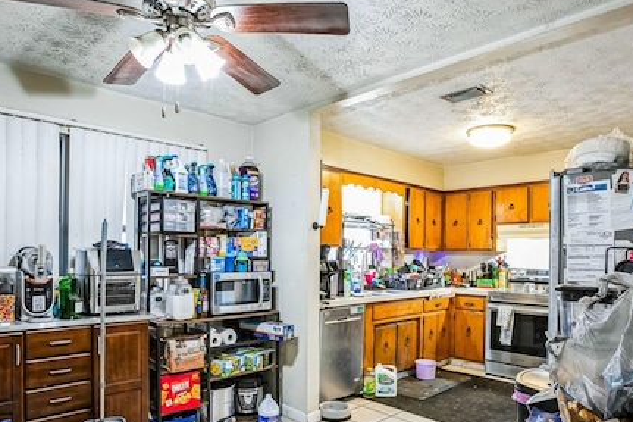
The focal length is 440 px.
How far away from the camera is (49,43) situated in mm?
2619

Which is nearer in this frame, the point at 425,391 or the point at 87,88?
the point at 87,88

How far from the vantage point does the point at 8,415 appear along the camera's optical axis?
2.30 meters

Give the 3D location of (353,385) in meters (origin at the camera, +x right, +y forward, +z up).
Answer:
(0.34, 4.08, -1.65)

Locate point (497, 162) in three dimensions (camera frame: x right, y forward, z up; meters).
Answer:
(2.30, 5.84, 0.60)

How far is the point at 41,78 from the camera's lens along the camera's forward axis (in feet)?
10.00

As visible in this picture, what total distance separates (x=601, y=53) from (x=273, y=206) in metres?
2.54

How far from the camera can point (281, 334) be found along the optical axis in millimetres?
3457

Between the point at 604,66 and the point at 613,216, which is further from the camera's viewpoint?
the point at 604,66

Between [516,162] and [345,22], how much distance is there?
14.6 feet

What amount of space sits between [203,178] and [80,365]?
1.57 m

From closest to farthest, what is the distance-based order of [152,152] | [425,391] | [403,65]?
[403,65], [152,152], [425,391]

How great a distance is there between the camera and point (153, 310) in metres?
3.11

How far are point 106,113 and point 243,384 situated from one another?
2.32 meters

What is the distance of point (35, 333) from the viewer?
2420mm

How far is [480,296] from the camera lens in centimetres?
528

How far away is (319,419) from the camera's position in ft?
11.6

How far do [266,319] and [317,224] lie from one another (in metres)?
0.93

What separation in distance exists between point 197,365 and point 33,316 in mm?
1089

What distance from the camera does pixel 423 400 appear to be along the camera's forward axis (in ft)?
13.3

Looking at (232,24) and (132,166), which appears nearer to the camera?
(232,24)

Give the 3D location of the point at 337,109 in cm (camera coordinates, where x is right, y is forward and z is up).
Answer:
(16, 370, 81)

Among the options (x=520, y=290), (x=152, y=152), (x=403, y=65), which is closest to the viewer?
(x=403, y=65)
